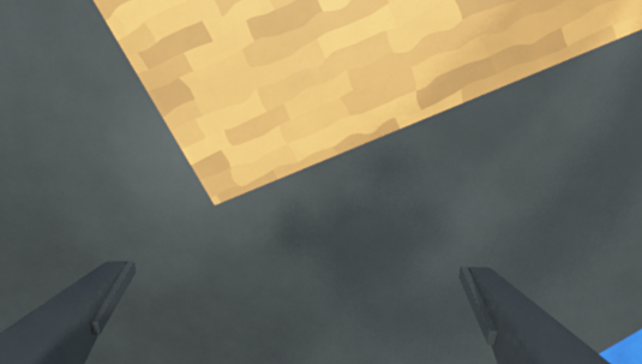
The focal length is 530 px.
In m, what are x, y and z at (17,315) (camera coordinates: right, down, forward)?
(-0.379, 0.166, 0.637)

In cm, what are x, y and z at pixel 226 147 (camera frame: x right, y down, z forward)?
(-9.9, -3.6, 53.7)

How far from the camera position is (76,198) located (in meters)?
0.57

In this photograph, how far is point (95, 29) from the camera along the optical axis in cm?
48.9

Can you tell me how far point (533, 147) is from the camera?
1.754ft

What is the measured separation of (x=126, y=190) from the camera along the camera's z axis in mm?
561

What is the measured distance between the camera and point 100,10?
0.48 m

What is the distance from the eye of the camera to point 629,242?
0.58 metres

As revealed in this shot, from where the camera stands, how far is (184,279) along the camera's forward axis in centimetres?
61.0

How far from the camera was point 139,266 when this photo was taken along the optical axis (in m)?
0.60

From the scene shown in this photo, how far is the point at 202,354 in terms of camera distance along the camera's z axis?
658 millimetres
